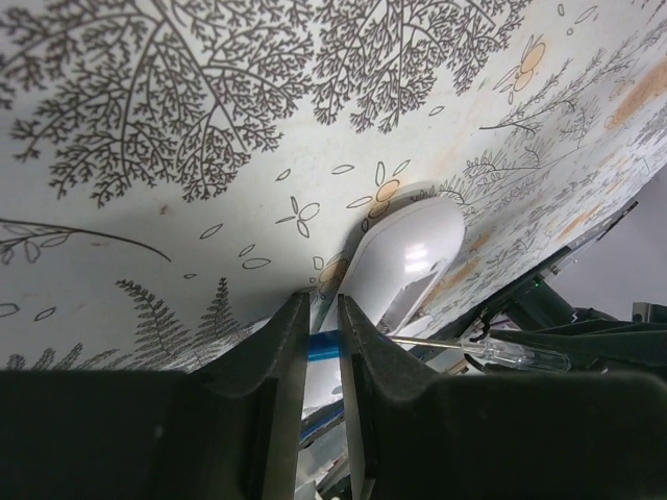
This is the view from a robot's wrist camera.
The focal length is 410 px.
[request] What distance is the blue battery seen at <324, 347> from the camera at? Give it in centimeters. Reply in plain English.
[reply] 14.6 cm, roughly.
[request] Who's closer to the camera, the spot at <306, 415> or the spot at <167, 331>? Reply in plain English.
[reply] The spot at <167, 331> sits closer.
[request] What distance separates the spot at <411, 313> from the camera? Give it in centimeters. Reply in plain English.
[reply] Around 17.7 cm.
